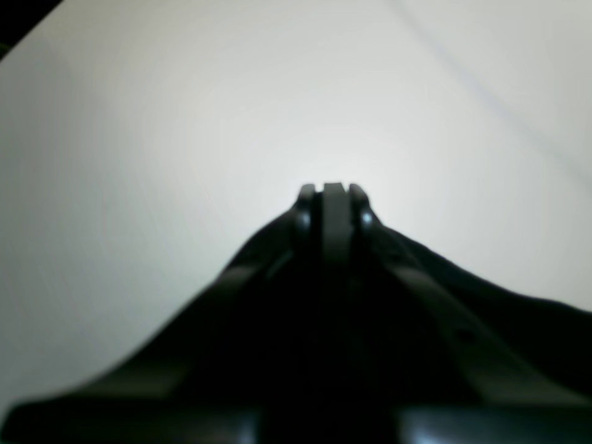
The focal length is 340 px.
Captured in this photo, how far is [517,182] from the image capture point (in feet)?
0.791

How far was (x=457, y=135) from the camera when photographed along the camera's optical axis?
10.05 inches

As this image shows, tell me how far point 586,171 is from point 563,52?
12.1 centimetres

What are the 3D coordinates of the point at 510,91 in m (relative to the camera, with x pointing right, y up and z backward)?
(0.182, 0.111, -0.269)

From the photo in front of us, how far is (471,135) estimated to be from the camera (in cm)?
25.5

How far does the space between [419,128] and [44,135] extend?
0.276 metres

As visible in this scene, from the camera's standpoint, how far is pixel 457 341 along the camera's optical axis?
60 mm

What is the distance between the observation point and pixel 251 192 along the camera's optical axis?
24.1 centimetres

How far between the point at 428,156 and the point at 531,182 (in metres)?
0.081

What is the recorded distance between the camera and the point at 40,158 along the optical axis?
0.812ft

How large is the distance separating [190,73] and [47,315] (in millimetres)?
196

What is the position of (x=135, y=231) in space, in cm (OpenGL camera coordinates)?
(-10.6, -0.6, -23.2)

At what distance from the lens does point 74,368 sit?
0.681 ft

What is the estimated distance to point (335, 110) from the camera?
0.864 ft

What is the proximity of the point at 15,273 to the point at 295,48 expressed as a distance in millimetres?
257

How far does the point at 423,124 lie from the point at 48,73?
29.3 centimetres

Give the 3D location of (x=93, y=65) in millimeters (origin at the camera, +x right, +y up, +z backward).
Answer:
(-157, 122, -275)

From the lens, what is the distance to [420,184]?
242 mm
